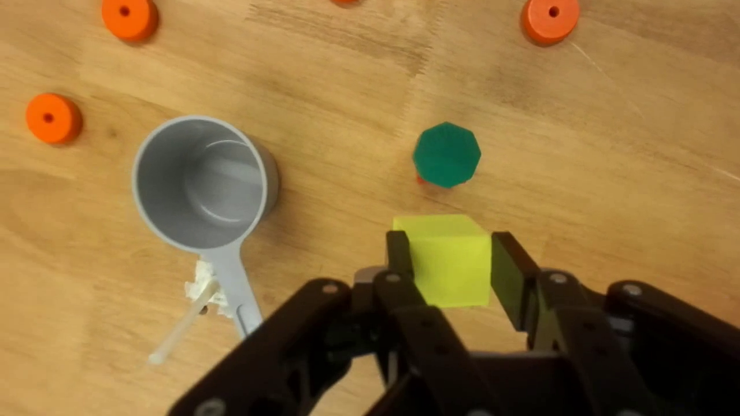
<question>With the camera looking straight north, which compass direction, east or west, leads from the cup toward the green block @ (448, 151)?</question>
<answer>east</answer>
<question>Filling the blank in 'the cup is to the ___ of the green block @ (448, 151)', which word makes it true, right or left?</question>
<answer>left</answer>
